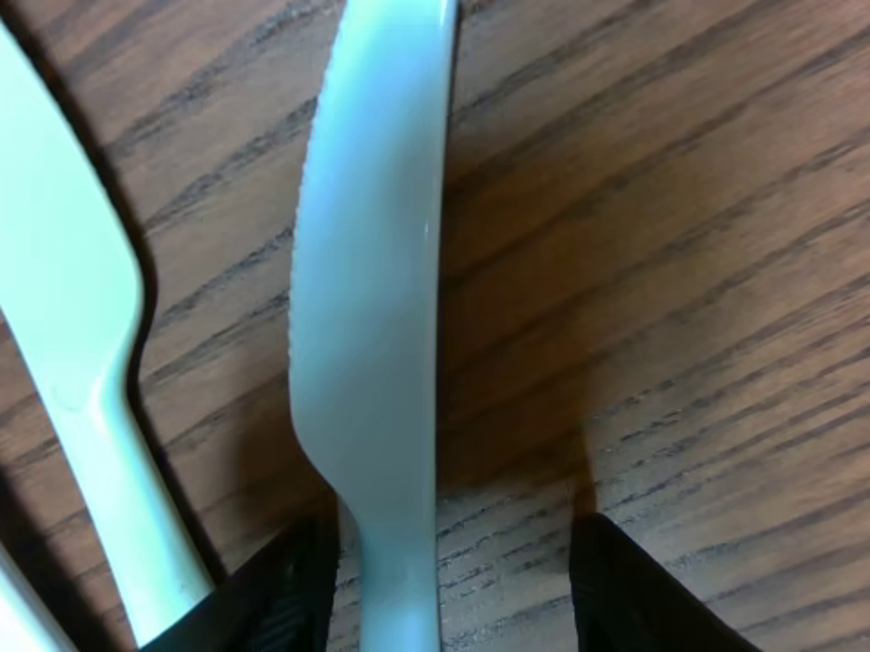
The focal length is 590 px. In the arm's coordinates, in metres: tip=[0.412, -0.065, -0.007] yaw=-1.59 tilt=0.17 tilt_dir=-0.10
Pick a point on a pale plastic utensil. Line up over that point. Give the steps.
Pale plastic utensil: at (363, 305)
Spot straight below the gripper: (443, 540)
Gap right in the picture: about -0.012 m
Gap up in the picture: about 0.039 m
Picture right, in the arm's axes = (cos(yaw), sin(yaw)) = (cos(-1.59), sin(-1.59)) = (-0.019, -1.000)
Picture up, in the arm's axes = (-sin(yaw), cos(yaw)) = (1.000, -0.019)
Move = gap right * picture right + gap up * picture up = -0.012 * (-0.019, -1.000) + 0.039 * (1.000, -0.019) = (0.039, 0.011) m
Goal = tip + move = (0.412, -0.065) + (0.039, 0.011) = (0.451, -0.054) m
Distance to move = sqrt(0.039^2 + 0.011^2) = 0.041 m
Lined up before moving (within 0.02 m)? 0.041 >= 0.02, so no
